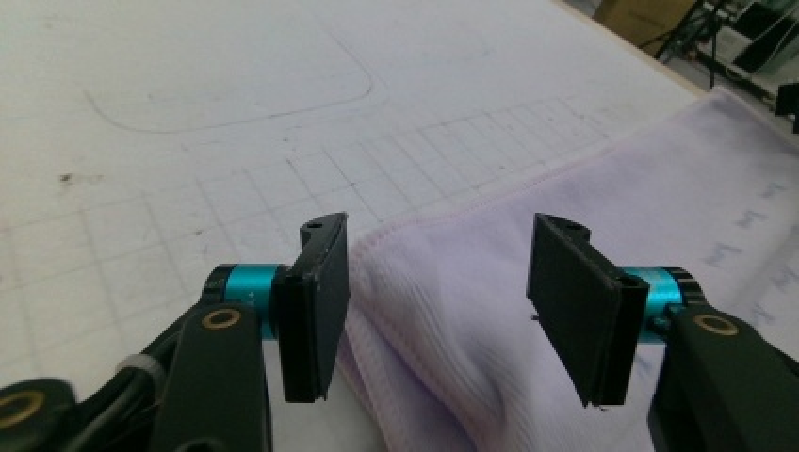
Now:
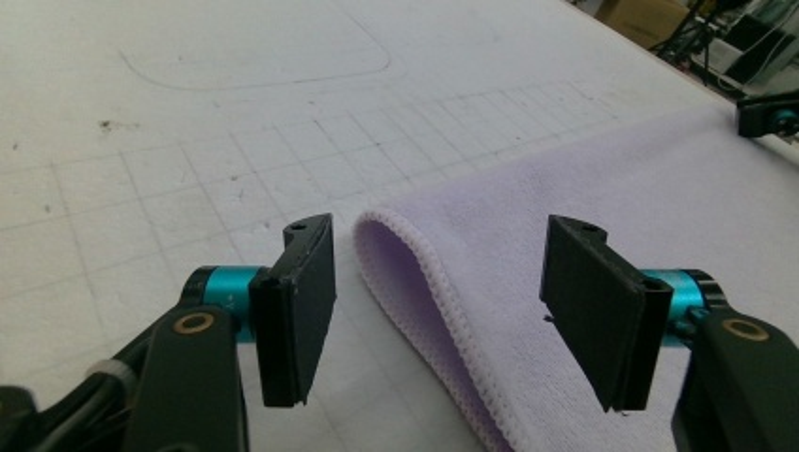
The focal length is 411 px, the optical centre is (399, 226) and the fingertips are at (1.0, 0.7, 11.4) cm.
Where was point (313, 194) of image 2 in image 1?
[281, 246]
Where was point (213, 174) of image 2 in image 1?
[177, 229]
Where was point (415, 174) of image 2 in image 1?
[389, 216]
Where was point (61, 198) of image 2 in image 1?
[14, 267]
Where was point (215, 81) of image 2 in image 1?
[186, 121]
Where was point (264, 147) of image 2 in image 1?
[233, 195]
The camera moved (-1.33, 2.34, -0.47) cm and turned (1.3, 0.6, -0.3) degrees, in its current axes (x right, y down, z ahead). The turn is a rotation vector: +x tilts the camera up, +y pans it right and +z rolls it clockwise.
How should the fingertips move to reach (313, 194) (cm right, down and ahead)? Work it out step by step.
In image 1: (281, 246)
Lens distortion: small
Corrected for the turn = (281, 246) rotated by (-1.3, -0.6, 0.3) degrees = (276, 255)
Disparity in y = 255 − 194 = 61 px
Pixels from centre = 255 − 226 = 29 px
Depth = (focal length × move down − pixels from centre × move ahead) / disparity = (411 × 2.34 − 29 × (-0.47)) / 61 = (961.74 − (-13.63)) / 61 = 975.37 / 61 = 16.0 cm
Right of the camera = (x − centre x) × depth / focal length = (313 − 399) × 16.0 / 411 = -3.3 cm
Down from the camera = (y − centre y) × depth / focal length = (194 − 226) × 16.0 / 411 = -1.2 cm
From the fingertips = (right, down, depth) − fingertips = (-3.3, -1.2, 16.0) − (1.0, 0.7, 11.4) = (-4.3, -1.9, 4.6) cm
If I closed now, would that point be between the fingertips? no
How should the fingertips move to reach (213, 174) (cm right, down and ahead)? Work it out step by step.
In image 1: (177, 229)
Lens distortion: small
Corrected for the turn = (177, 229) rotated by (-1.3, -0.6, 0.3) degrees = (171, 237)
Disparity in y = 237 − 174 = 63 px
Pixels from centre = 237 − 226 = 11 px
Depth = (focal length × move down − pixels from centre × move ahead) / disparity = (411 × 2.34 − 11 × (-0.47)) / 63 = (961.74 − (-5.17)) / 63 = 966.91 / 63 = 15.3 cm
Right of the camera = (x − centre x) × depth / focal length = (213 − 399) × 15.3 / 411 = -6.9 cm
Down from the camera = (y − centre y) × depth / focal length = (174 − 226) × 15.3 / 411 = -1.9 cm
From the fingertips = (right, down, depth) − fingertips = (-6.9, -1.9, 15.3) − (1.0, 0.7, 11.4) = (-7.9, -2.6, 3.9) cm
If I closed now, would that point be between the fingertips? no
